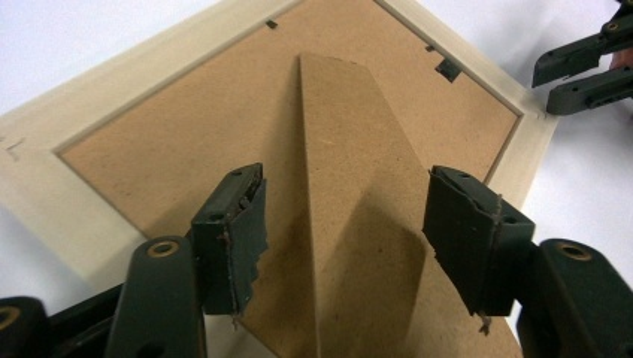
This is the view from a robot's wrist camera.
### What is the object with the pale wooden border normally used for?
It is a frame, normally used to hold and display a picture.

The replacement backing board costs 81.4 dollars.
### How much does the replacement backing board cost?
The replacement backing board costs 81.4 dollars.

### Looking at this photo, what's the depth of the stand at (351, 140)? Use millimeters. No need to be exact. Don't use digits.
one hundred thirty-nine millimetres

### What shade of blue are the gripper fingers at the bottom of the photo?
They're black, not blue.

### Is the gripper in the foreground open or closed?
The gripper is open.

